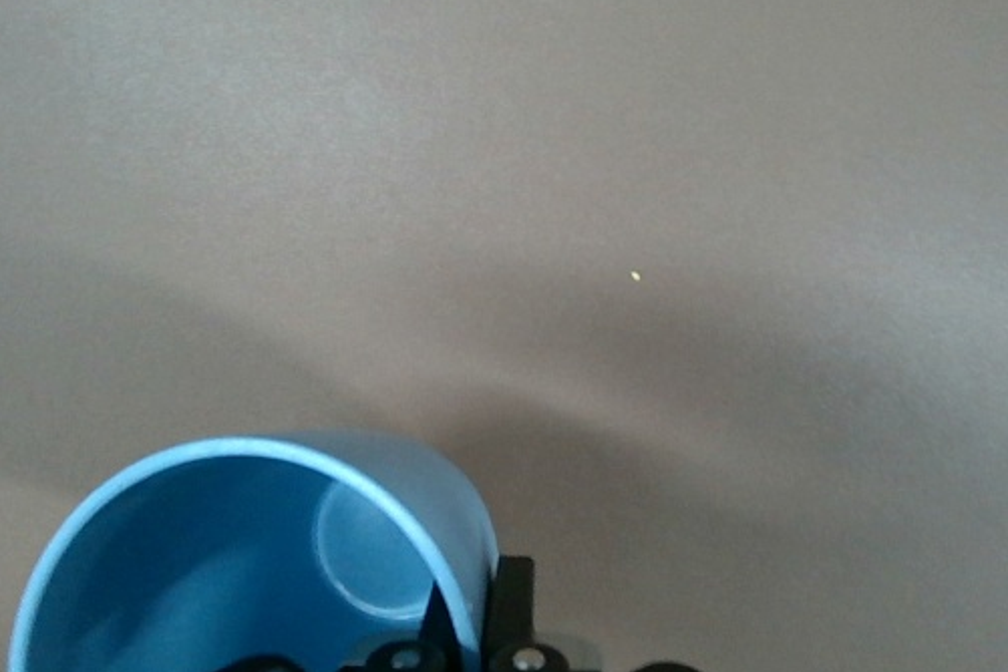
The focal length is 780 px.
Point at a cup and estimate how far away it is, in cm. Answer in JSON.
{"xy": [302, 546], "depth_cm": 21.4}
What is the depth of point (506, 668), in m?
0.119
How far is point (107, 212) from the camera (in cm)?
25.0
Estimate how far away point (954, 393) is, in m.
0.270
